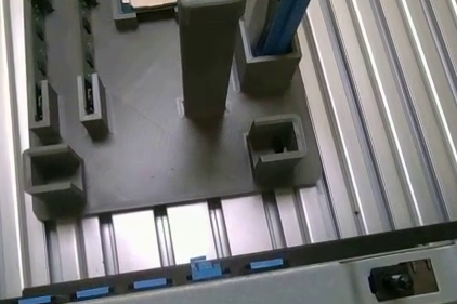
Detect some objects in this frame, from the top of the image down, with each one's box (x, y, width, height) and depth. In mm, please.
- silver metal bar: [221, 195, 51, 60], 305 mm
- silver metal bar: [167, 202, 50, 62], 304 mm
- silver metal bar: [112, 211, 48, 63], 304 mm

